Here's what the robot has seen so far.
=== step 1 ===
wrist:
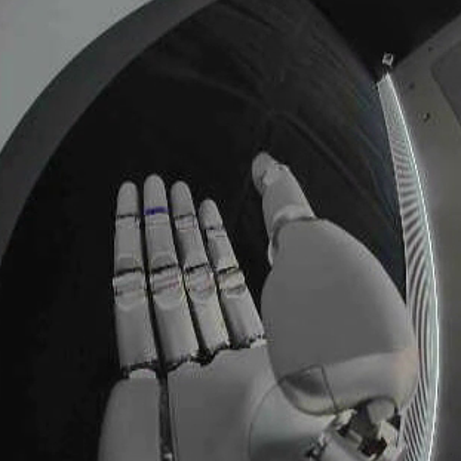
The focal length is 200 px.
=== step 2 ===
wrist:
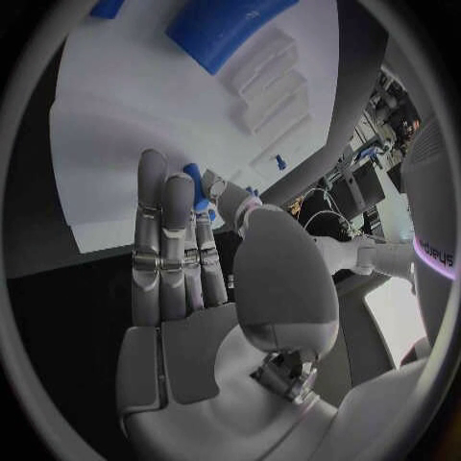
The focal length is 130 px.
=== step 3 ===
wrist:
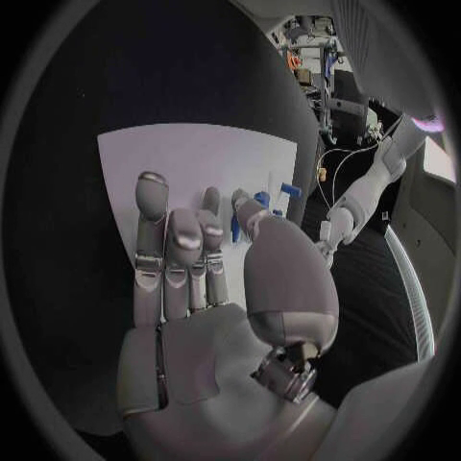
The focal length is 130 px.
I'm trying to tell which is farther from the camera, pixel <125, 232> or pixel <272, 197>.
pixel <272, 197>
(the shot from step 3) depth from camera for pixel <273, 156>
around 0.22 m
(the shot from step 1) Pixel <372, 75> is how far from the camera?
around 2.12 m
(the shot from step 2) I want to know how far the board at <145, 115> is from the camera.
around 0.07 m
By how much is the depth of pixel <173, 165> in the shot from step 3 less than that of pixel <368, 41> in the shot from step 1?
1.71 m
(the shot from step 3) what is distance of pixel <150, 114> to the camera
around 0.07 m
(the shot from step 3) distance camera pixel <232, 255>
around 0.21 m
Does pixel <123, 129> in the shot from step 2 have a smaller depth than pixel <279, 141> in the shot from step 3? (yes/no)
yes
